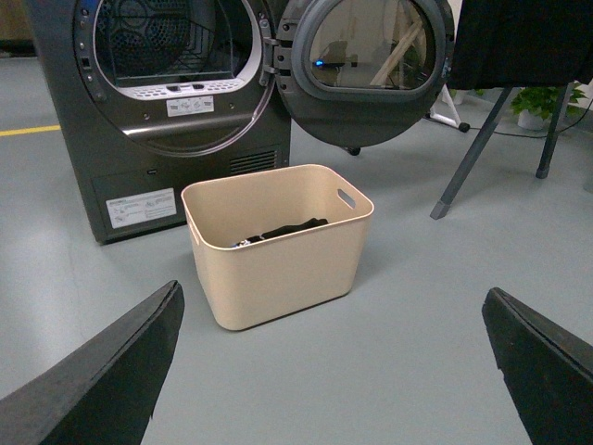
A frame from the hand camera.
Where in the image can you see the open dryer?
176,111
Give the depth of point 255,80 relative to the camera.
1021 millimeters
